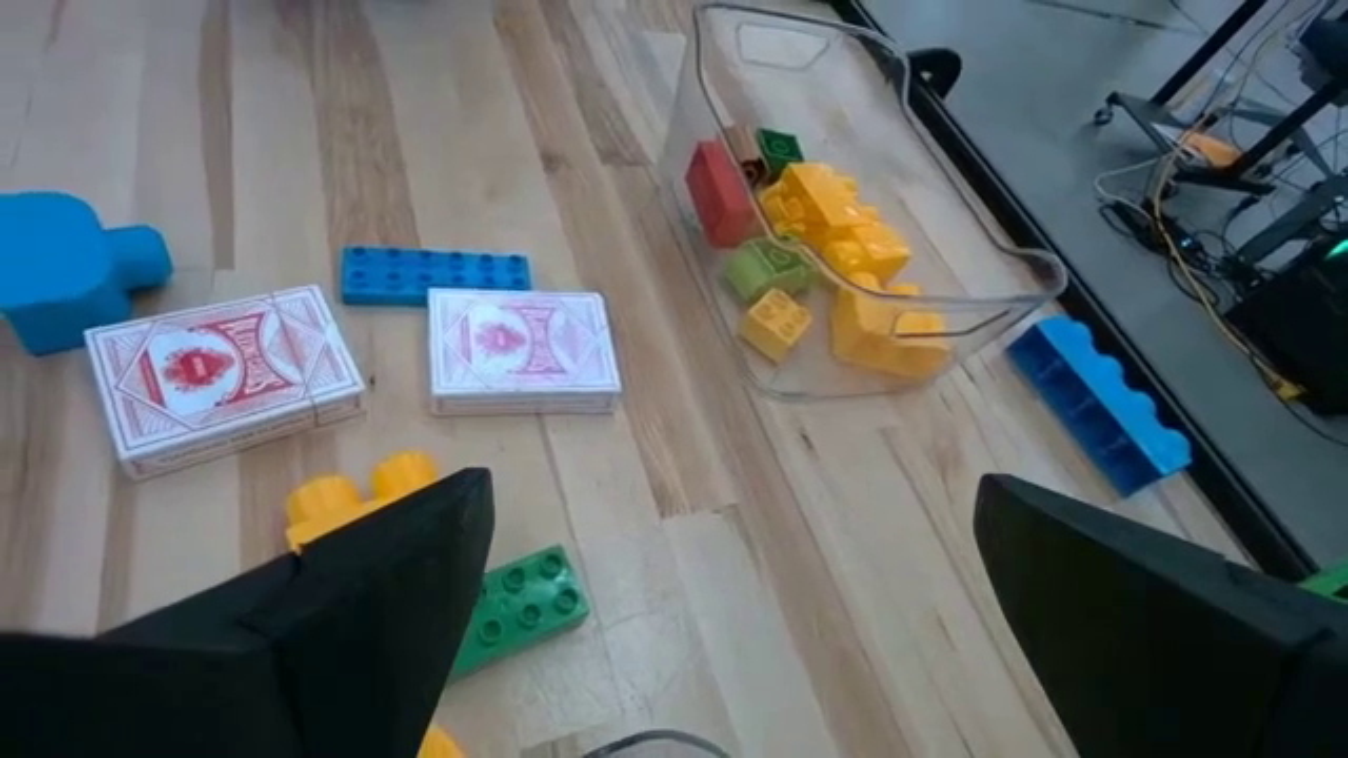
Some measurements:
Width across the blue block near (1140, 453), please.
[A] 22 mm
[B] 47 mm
B
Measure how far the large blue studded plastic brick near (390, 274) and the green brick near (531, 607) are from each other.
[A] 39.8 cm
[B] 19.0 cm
B
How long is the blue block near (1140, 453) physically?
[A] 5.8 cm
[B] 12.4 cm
B
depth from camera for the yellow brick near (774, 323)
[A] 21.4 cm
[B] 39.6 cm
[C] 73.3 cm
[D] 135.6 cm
B
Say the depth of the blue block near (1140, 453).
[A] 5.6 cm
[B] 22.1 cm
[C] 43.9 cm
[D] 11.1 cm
C
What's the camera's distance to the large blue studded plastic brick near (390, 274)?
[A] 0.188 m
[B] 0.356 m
B
